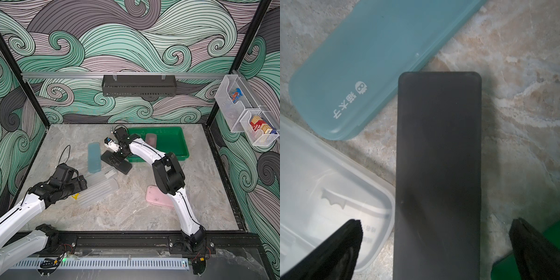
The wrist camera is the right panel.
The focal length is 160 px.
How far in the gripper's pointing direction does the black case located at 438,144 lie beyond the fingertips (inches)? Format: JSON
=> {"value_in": 1.7}
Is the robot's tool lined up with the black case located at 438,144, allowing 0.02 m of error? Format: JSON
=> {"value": false}
